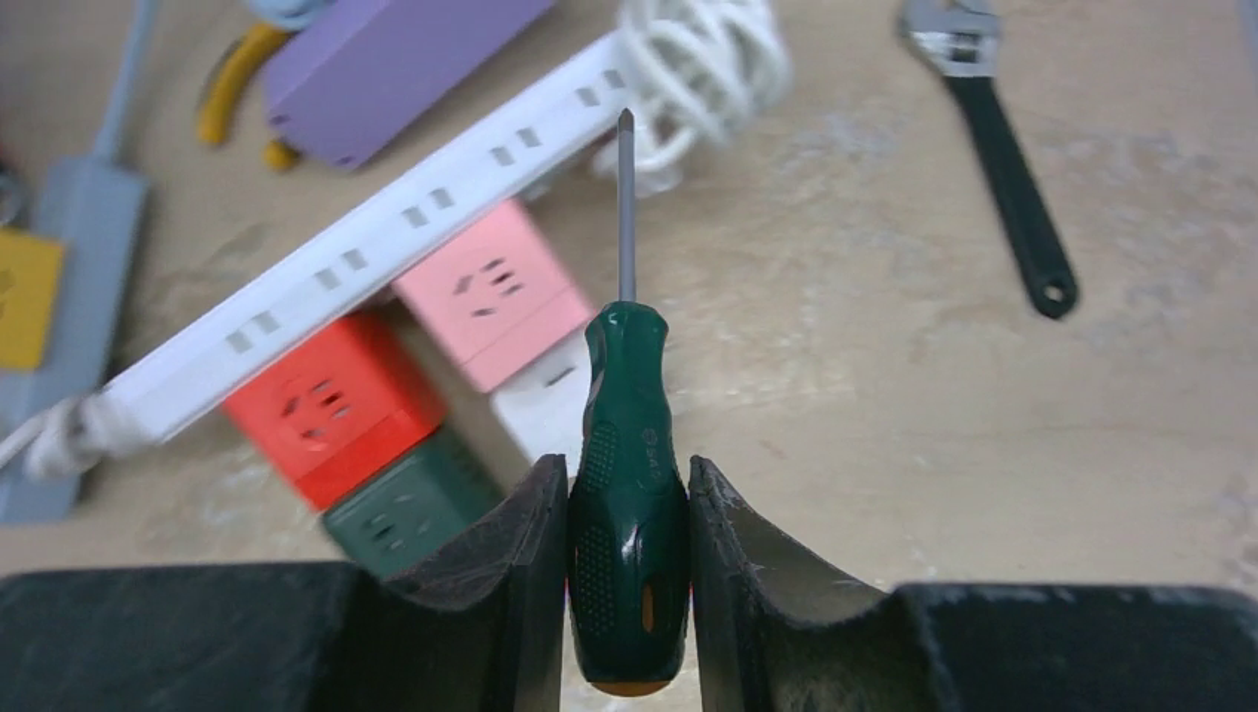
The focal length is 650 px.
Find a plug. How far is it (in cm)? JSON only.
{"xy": [496, 300], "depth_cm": 26.0}
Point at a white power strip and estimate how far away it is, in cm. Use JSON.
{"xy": [561, 111], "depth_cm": 25.4}
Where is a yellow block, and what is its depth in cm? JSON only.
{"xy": [33, 255], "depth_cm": 27.7}
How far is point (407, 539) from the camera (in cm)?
25.5
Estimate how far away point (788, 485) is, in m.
0.316
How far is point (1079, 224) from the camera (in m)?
0.327
